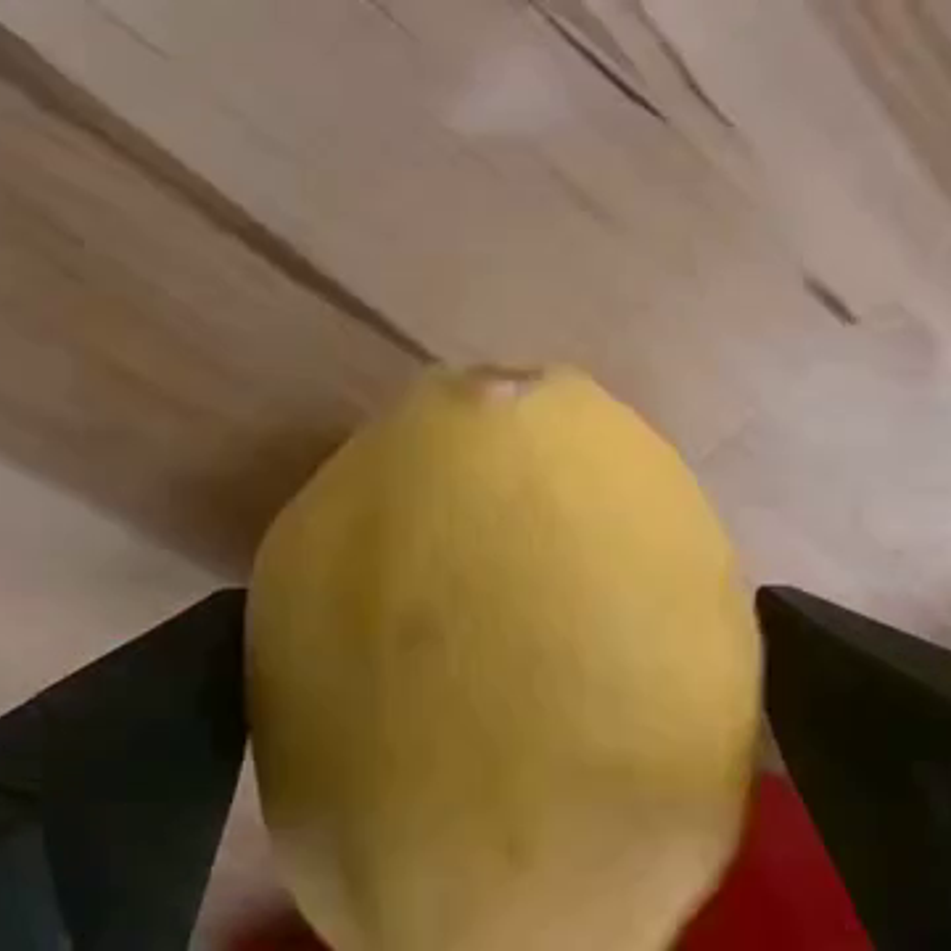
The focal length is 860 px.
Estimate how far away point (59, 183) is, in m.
0.091
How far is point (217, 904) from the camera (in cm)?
16.4
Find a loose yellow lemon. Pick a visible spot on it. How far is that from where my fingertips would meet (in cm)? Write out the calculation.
Where the fingertips would meet: at (524, 626), depth ~ 10.9 cm
Loose yellow lemon: at (500, 659), depth ~ 7.8 cm
Forward = object depth - fingertip depth = 7.8 - 10.9 = -3.1 cm
Right of the fingertips ~ -0.5 cm
Down from the fingertips ~ -0.2 cm
Total distance = sqrt(forward**2 + right**2 + down**2) = sqrt((-3.1)**2 + (-0.5)**2 + (-0.2)**2) = 3.1 cm
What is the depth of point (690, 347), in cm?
11.5
